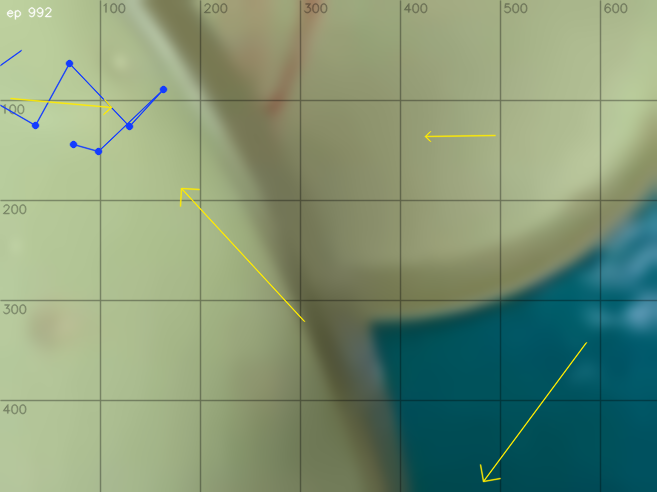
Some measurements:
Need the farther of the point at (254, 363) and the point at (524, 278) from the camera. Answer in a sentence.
The point at (524, 278) lies farther out.
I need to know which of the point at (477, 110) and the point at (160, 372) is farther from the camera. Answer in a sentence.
The point at (477, 110) is further.
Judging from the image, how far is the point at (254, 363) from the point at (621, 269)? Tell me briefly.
Close to 0.195 m.
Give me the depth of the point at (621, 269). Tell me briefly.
0.276 m.
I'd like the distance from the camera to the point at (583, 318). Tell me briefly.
Depth: 0.278 m.
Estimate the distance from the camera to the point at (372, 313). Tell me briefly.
0.287 m from the camera.
